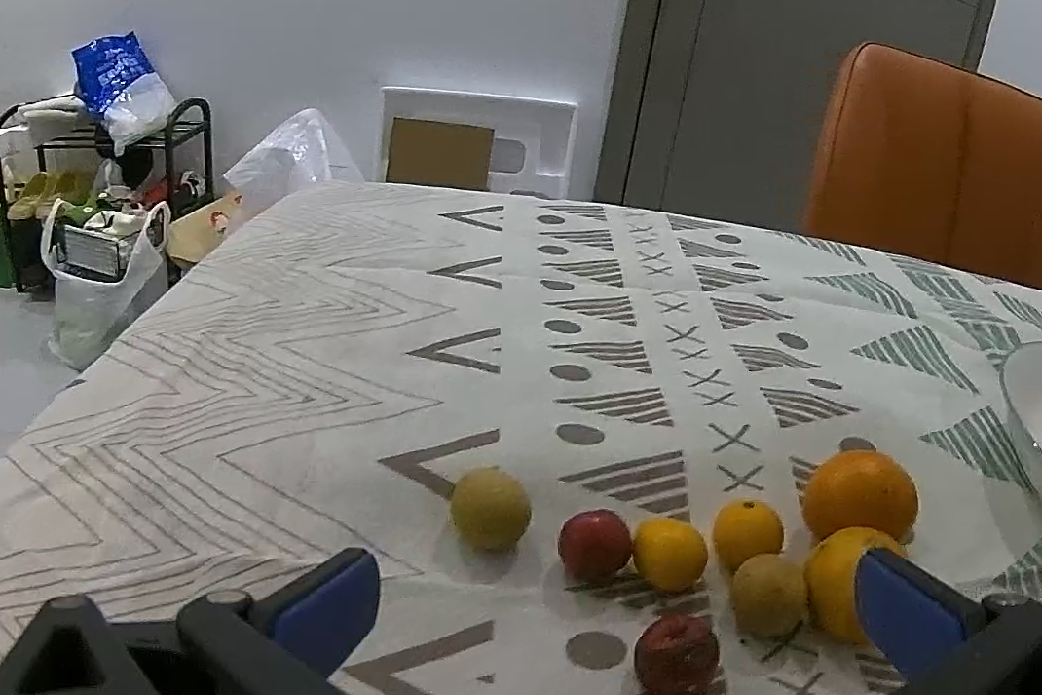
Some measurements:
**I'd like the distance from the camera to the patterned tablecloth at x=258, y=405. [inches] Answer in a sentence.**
The distance between the lens and the patterned tablecloth at x=258, y=405 is 10.4in.

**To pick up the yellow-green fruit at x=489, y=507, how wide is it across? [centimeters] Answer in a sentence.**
From the image, the width of the yellow-green fruit at x=489, y=507 is estimated at 2.6cm.

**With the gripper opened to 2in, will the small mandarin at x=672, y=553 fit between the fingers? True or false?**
true

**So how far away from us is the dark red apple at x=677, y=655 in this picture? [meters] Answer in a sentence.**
The dark red apple at x=677, y=655 appears at a camera distance of 0.192m.

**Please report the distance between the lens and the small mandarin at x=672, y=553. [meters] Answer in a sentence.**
Looking through the camera, the small mandarin at x=672, y=553 is about 0.226m away.

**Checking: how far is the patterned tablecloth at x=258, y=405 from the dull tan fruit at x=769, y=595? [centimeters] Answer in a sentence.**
The vector from the patterned tablecloth at x=258, y=405 to the dull tan fruit at x=769, y=595 has a length of 20.5cm.

